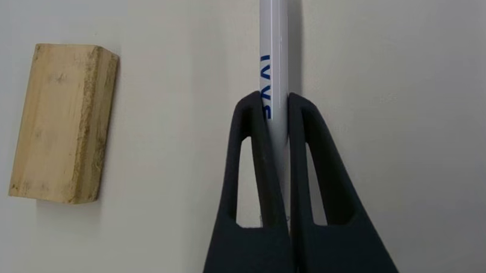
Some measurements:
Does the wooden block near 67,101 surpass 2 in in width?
No.
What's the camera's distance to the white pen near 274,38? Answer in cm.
About 11.7 cm.
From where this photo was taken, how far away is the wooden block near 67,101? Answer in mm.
About 142 mm.
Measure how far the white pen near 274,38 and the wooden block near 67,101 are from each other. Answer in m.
About 0.081 m.
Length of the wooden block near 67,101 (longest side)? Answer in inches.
About 2.3 in.
